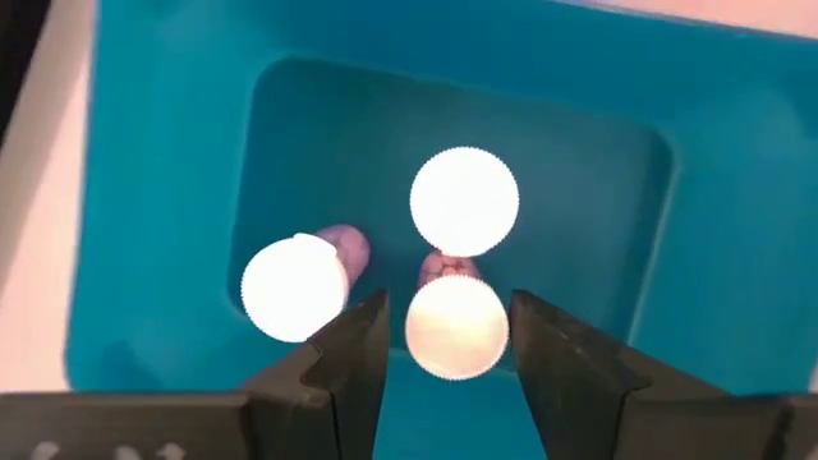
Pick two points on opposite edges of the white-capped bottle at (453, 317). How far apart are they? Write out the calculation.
Actual size: about 2.5 cm
Edge pixels: (411, 305), (507, 334)
Apparent size = sqrt((507 - 411)^2 + (334 - 305)^2) = 100 px
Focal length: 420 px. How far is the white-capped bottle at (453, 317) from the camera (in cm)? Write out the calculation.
Depth = focal length * actual size / apparent size = 420 * 2.5 / 100 = 10.5 cm
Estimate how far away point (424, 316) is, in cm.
10.3
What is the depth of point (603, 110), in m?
0.15
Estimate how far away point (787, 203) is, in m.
0.11
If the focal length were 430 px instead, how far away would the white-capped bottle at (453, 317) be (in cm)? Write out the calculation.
Depth = focal length * actual size / apparent size = 430 * 2.5 / 100 = 10.8 cm
